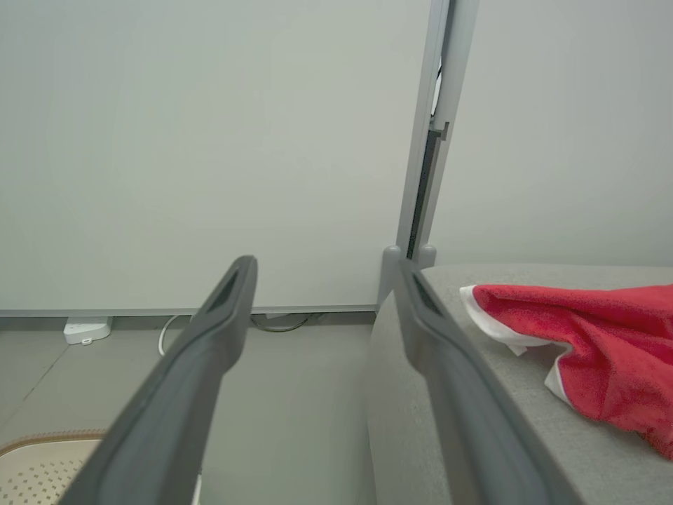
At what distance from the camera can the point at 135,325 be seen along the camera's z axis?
81.8 centimetres

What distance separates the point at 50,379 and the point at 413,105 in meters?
0.890

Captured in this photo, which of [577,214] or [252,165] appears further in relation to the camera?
[577,214]

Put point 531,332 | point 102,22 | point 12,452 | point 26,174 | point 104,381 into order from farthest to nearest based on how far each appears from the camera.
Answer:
point 104,381 > point 26,174 > point 102,22 > point 12,452 > point 531,332

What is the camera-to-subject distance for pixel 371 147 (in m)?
0.627

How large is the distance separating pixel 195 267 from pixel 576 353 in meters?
0.663

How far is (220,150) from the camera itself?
60.2 centimetres

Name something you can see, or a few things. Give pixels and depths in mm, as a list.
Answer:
- seat garment [625, 358]: 225 mm

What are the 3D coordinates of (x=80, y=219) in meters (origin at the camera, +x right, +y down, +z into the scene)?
(-0.495, -0.064, 0.637)

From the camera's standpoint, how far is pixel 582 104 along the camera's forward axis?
2.026 ft

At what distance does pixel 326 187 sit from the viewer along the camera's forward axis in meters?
0.656

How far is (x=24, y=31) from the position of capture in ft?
1.582

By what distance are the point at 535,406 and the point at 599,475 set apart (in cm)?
5.7

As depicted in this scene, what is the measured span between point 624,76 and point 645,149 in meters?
0.167

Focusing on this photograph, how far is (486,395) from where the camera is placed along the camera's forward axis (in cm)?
6.4

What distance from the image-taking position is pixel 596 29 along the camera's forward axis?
0.556 meters

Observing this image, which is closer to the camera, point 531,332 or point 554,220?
point 531,332

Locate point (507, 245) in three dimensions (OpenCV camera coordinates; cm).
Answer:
(37.7, -1.5, 76.1)
